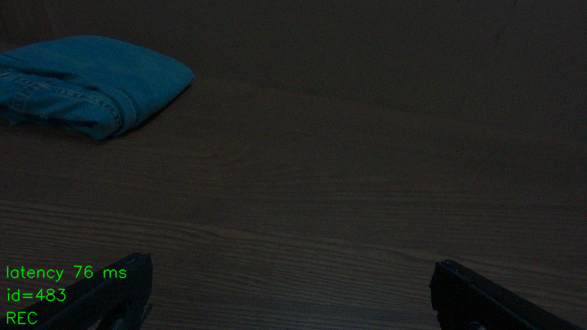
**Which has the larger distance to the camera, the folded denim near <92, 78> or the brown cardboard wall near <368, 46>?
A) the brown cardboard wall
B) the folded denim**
A) the brown cardboard wall

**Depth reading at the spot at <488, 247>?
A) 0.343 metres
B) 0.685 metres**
A) 0.343 metres

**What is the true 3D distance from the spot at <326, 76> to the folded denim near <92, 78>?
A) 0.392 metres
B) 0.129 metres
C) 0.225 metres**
A) 0.392 metres

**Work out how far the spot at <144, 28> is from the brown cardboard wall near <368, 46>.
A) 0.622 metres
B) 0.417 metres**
B) 0.417 metres

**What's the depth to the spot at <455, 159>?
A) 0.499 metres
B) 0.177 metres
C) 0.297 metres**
A) 0.499 metres

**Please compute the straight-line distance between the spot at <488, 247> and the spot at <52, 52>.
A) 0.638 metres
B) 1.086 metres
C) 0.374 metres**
A) 0.638 metres

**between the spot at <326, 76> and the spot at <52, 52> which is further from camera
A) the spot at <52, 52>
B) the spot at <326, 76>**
B) the spot at <326, 76>

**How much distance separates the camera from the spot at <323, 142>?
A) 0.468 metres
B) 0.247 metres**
A) 0.468 metres

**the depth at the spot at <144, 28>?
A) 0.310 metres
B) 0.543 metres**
B) 0.543 metres

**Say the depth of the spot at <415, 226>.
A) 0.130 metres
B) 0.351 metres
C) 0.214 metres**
B) 0.351 metres

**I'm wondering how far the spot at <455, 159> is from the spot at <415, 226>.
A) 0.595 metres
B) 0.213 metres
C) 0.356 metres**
B) 0.213 metres

